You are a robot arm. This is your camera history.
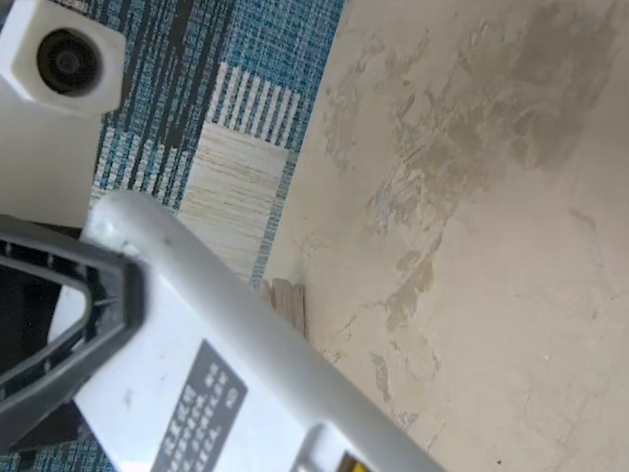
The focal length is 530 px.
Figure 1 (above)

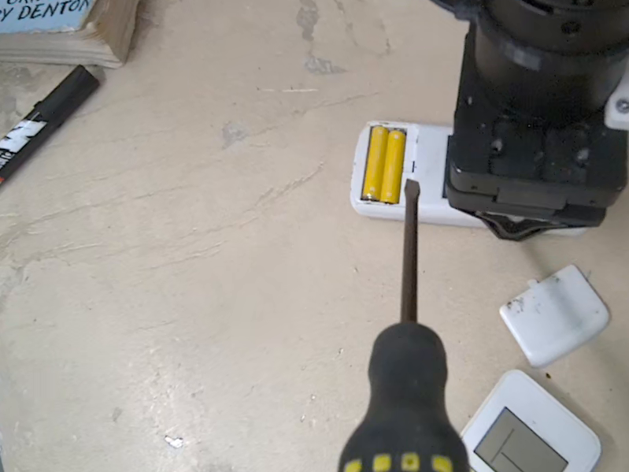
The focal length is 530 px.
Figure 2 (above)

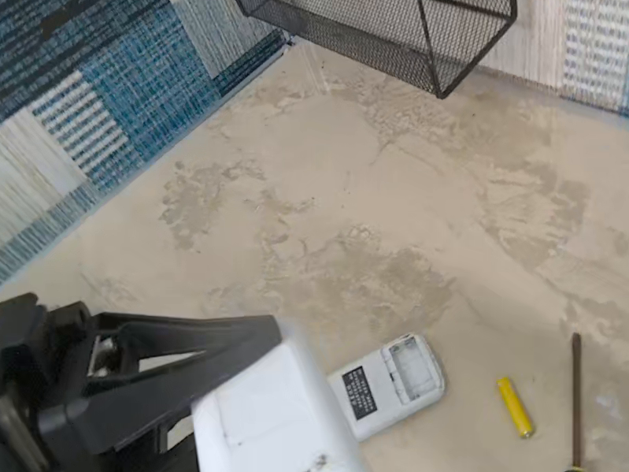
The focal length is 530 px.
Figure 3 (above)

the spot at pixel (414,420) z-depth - 0.387 m
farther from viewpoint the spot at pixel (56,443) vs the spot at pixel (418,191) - The spot at pixel (418,191)
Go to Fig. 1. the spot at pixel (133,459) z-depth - 0.131 m
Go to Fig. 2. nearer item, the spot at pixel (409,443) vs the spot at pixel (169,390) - The spot at pixel (409,443)
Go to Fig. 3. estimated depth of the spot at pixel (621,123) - 0.485 m
